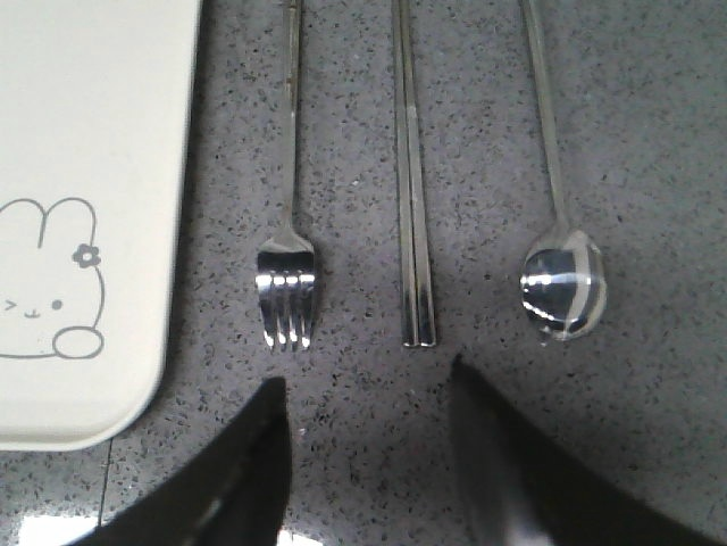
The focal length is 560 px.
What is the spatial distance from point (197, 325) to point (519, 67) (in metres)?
0.195

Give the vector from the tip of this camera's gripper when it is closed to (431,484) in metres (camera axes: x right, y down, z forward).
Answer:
(0.025, 0.056, 0.105)

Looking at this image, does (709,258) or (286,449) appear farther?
(709,258)

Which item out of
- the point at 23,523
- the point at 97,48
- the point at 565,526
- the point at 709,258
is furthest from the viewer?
the point at 97,48

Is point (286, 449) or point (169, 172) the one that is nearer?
point (286, 449)

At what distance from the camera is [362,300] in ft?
0.794

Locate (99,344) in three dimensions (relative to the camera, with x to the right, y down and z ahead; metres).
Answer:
(-0.108, 0.035, 0.233)

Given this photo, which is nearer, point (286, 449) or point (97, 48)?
point (286, 449)

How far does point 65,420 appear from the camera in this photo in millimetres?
220

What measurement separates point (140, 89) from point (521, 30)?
18.9 centimetres

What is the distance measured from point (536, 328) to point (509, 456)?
0.168m

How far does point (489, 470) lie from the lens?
0.087 metres

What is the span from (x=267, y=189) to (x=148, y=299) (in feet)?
0.232

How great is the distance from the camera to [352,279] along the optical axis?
245 mm

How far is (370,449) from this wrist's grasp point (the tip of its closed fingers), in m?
0.117

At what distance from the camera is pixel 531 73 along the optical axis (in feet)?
0.902

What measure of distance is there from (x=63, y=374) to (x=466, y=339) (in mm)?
166

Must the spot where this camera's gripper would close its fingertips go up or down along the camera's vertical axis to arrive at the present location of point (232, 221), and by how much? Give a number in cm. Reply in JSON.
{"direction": "up", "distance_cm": 4.9}

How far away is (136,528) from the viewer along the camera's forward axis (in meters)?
0.065

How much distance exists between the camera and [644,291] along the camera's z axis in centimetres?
24.4

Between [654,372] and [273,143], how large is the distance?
0.637ft

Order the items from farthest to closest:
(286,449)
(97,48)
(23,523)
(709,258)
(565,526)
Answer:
1. (97,48)
2. (709,258)
3. (23,523)
4. (286,449)
5. (565,526)

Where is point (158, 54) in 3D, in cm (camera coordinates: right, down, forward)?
(-9.8, -10.0, 27.3)

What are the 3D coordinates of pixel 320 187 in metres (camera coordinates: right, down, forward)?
(-0.018, -0.033, 0.257)

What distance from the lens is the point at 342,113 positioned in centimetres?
26.8

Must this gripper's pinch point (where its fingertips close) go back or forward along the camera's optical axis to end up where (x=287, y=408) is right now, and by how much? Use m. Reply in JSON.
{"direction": "forward", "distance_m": 0.104}

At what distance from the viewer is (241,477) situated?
0.077 metres
